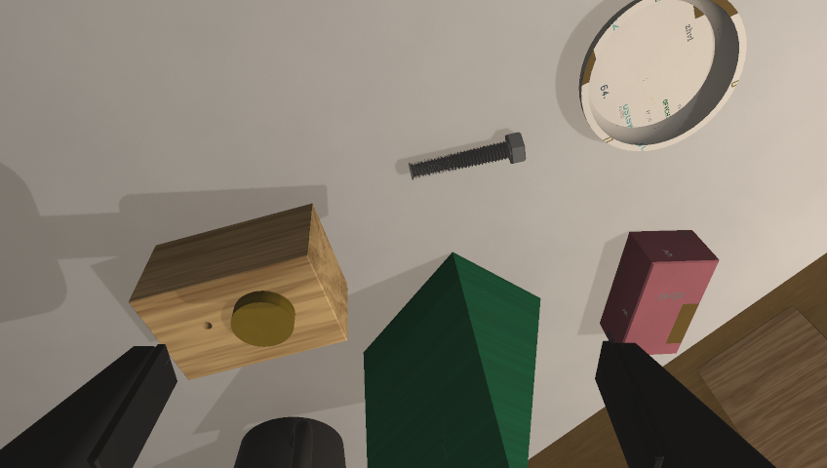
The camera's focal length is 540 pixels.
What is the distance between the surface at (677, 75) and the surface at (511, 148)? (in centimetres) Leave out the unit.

7

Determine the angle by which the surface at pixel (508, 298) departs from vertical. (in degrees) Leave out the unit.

0

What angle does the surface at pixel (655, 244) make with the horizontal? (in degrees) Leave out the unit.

90

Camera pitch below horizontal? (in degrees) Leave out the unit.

54

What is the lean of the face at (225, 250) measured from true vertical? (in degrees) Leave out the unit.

0

